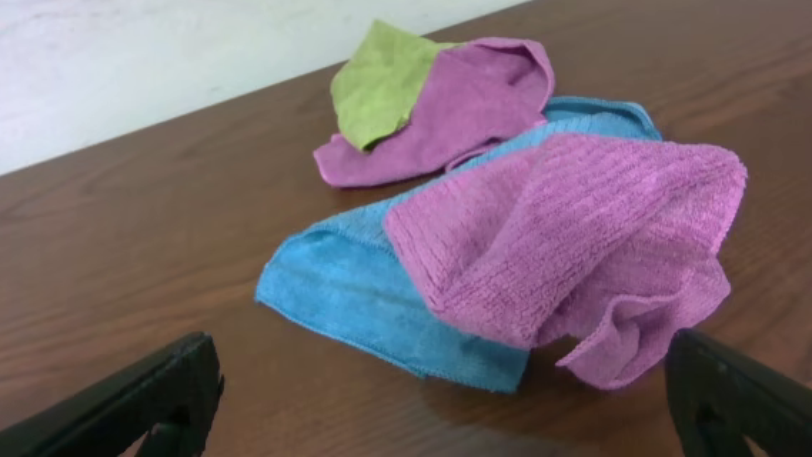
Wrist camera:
Q1. distance left right from fingers to the blue cloth seen at (336,284)?
A1. Left by 6.7 cm.

Q2. Lateral shift needed to align the end effector with the green cloth seen at (377,83)?
A2. Left by 5.8 cm.

Q3. Tool tip moves 30 cm along its heading. Still short of the blue cloth seen at (336,284) afterwards? Return a boolean.
A3. False

Q4. Tell me the along-axis distance from the gripper's tips to the green cloth seen at (377,83).
A4. 37.9 cm.

